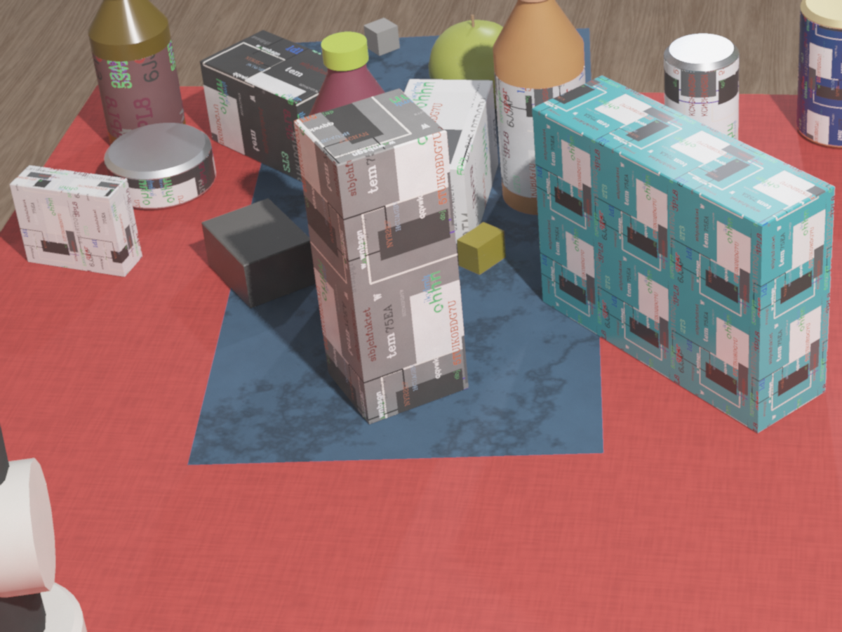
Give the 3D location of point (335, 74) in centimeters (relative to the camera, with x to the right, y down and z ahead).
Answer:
(-5.7, -15.9, 126.8)

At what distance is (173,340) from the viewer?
1360 millimetres

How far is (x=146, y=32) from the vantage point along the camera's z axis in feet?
5.009

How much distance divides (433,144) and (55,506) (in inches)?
13.07

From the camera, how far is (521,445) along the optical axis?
1230mm

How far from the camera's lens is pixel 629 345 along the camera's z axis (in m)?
1.295

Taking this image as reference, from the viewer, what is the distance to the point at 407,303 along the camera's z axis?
48.20 inches

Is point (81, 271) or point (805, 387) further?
point (81, 271)

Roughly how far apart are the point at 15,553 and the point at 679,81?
604 millimetres

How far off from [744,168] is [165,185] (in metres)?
0.503

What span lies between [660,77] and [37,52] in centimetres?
109.3

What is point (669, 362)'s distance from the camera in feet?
4.153

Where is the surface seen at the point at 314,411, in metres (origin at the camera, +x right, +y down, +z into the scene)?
(-0.071, 0.063, 1.278)

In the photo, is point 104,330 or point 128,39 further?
point 128,39

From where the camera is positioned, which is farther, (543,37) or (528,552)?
(543,37)

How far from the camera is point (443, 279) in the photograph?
1228 millimetres

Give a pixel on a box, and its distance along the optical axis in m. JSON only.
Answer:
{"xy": [259, 252], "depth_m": 1.374}

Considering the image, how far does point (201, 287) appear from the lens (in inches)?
55.62
